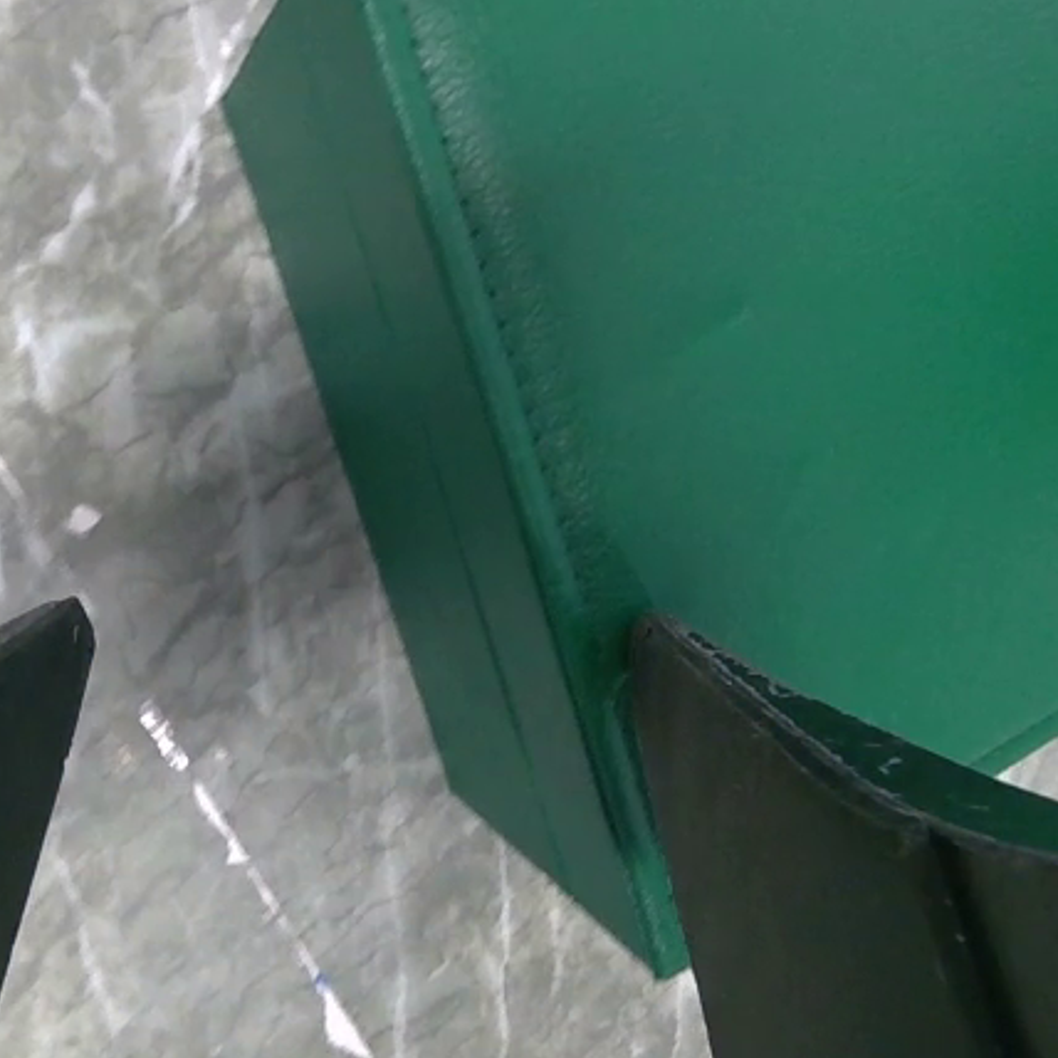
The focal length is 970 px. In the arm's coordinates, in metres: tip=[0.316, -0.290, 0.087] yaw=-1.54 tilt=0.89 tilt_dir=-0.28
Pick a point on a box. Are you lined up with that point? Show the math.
Box: pixel (792, 287)
Where the gripper would land if it went straight down: (250, 578)
Offset right in the picture ≈ 0.065 m
Offset up in the picture ≈ 0.054 m
Picture right, in the arm's axes = (cos(yaw), sin(yaw)) = (cos(-1.54), sin(-1.54)) = (0.031, -1.000)
Picture up, in the arm's axes = (-sin(yaw), cos(yaw)) = (1.000, 0.031)
Move = offset right · picture right + offset up · picture up = 0.065 · (0.031, -1.000) + 0.054 · (1.000, 0.031) = (0.056, -0.063) m
Target = tip + move = (0.316, -0.290) + (0.056, -0.063) = (0.372, -0.353) m
Distance to move = √(0.056² + (-0.063)²) = 0.084 m
Lined up (within 0.02 m)? 0.084 ≥ 0.02, so no
